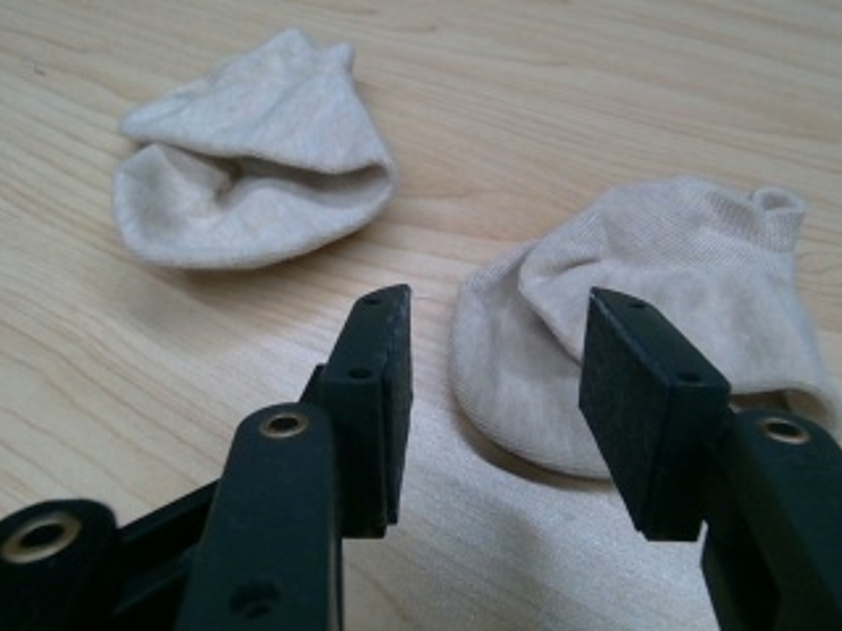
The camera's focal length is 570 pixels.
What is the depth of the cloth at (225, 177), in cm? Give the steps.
Physical span: about 7.9 cm
Endpoints: (119, 230), (364, 108)
Span in pixels = sqrt((364 - 119)^2 + (230 - 108)^2) = 274 px
Distance from the camera = focal length * physical span / span in pixels = 570 * 7.9 / 274 = 16.4 cm
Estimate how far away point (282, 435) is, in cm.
6.6
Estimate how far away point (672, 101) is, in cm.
23.8
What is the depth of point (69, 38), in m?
0.25
